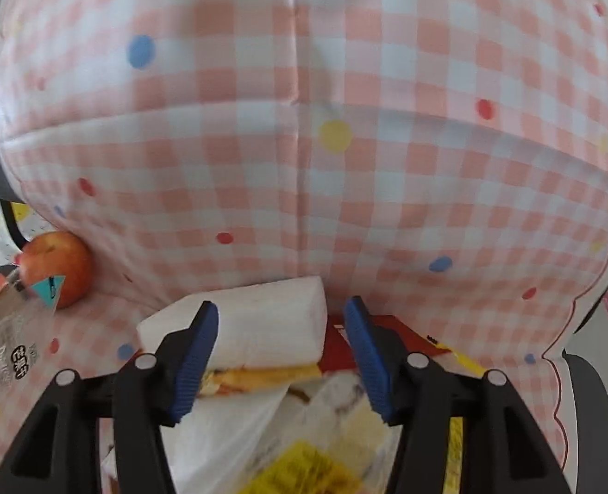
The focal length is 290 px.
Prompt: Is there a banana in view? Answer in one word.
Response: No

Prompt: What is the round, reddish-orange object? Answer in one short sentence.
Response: It looks like an apple.

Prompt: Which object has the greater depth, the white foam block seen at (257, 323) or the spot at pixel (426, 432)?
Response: That's the white foam block seen at (257, 323).

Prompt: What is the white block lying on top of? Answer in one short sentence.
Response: It is lying on top of a pile of colourful packets.

